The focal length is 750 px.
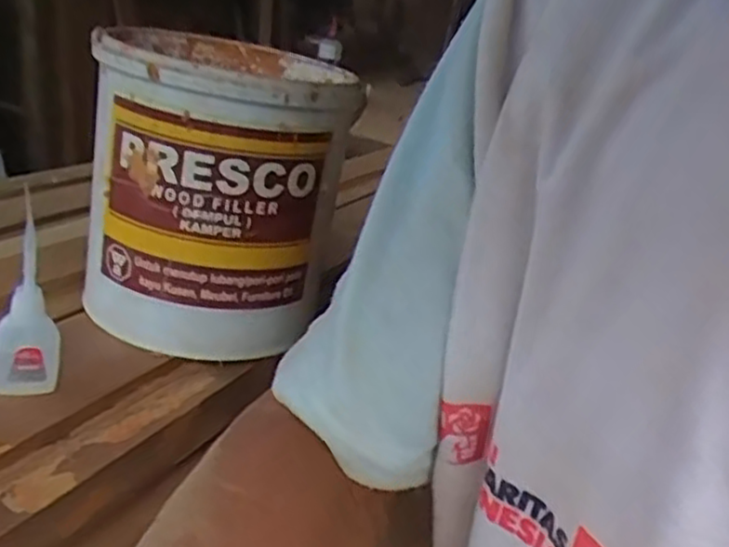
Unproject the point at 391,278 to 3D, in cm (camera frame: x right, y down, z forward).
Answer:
(0.9, 0.2, 26.6)

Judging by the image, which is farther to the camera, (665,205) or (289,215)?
(289,215)

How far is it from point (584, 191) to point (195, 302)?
328 millimetres

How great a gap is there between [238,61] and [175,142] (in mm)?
167

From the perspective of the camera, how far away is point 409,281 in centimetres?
26.1

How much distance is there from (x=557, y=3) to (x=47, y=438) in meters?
0.336

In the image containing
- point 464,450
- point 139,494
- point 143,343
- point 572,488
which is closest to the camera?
point 572,488

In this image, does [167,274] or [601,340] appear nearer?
[601,340]

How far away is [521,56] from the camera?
237 mm

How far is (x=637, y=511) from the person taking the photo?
20.0 centimetres

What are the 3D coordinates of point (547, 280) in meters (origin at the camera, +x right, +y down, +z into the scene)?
(0.056, 0.002, 0.228)

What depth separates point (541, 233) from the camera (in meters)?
0.228

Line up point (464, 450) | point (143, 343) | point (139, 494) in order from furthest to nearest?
1. point (143, 343)
2. point (139, 494)
3. point (464, 450)

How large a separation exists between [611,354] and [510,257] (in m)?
0.049

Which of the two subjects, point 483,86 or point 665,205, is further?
point 483,86

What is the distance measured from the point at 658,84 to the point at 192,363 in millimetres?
382

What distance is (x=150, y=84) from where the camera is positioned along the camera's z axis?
1.441 feet

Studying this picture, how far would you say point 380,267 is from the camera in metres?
0.272

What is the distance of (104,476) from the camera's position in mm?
409

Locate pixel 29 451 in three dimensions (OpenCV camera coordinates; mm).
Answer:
(-177, 94, 394)

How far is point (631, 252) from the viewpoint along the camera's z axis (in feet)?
0.652

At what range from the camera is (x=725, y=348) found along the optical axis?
0.552 ft

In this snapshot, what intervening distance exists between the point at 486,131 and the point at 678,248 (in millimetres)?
79
